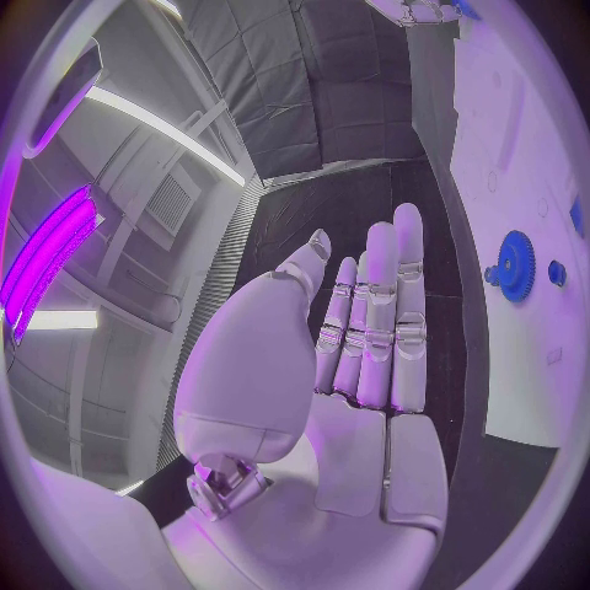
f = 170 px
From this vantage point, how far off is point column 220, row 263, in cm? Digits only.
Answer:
131.1
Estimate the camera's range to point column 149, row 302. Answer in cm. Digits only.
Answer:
124.7
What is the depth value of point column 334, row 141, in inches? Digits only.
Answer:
39.8
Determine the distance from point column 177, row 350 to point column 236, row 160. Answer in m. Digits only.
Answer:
2.209
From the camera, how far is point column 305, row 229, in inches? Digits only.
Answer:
40.4
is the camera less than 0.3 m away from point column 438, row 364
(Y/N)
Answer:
N
